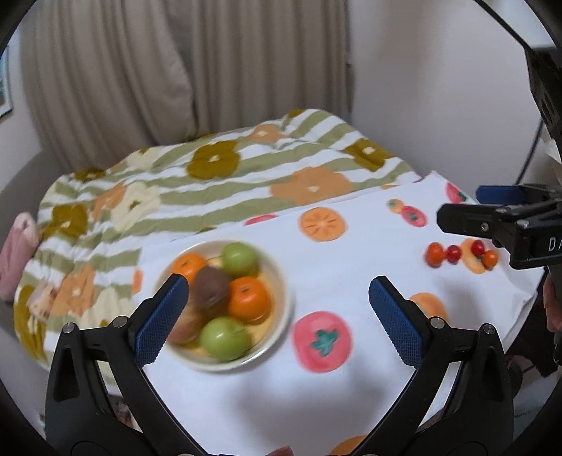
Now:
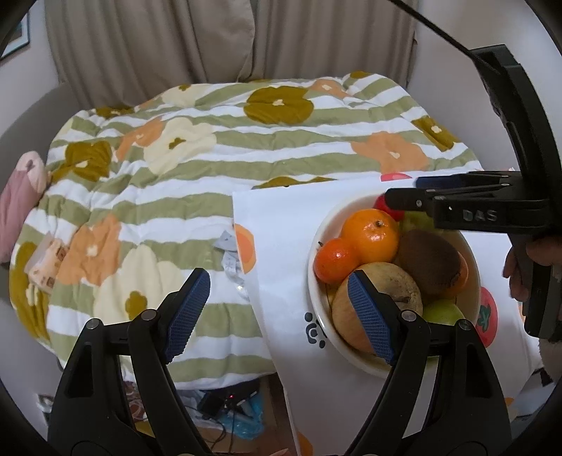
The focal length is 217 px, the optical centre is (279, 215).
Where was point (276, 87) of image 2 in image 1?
[213, 143]
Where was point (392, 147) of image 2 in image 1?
[312, 181]
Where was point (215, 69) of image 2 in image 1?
[166, 132]
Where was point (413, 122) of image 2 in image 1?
[345, 149]
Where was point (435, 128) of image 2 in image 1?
[367, 150]
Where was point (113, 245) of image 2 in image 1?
[90, 288]
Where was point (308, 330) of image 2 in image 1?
hidden
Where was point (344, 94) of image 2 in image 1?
[279, 136]
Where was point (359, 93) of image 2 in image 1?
[295, 131]
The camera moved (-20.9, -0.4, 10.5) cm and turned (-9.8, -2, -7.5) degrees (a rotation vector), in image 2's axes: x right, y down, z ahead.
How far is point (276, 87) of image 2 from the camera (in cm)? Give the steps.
In image 1: (213, 143)
Lens distortion: too large to triangulate
Depth by eye ≈ 78.7 cm
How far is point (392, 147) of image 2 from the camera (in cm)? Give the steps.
In image 1: (312, 181)
Lens distortion: too large to triangulate
Depth by eye ≈ 63.4 cm
